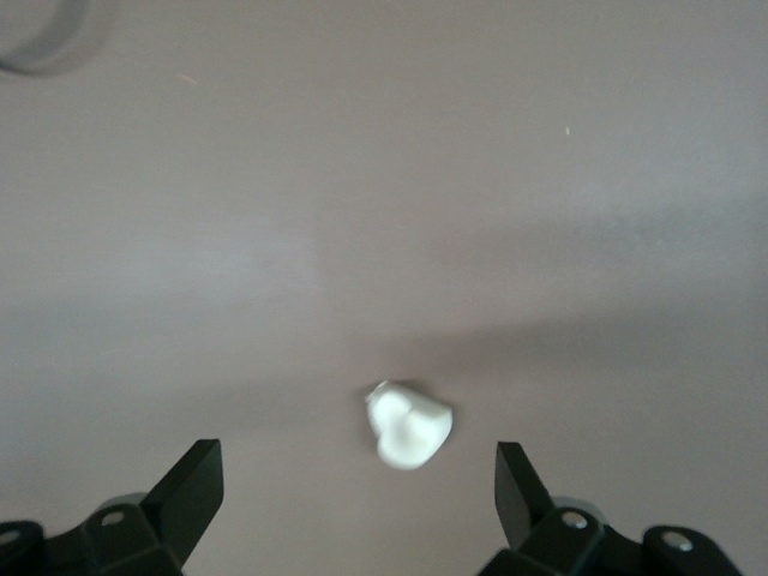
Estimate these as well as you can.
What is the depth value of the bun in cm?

32.3 cm.

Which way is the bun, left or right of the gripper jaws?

Right.

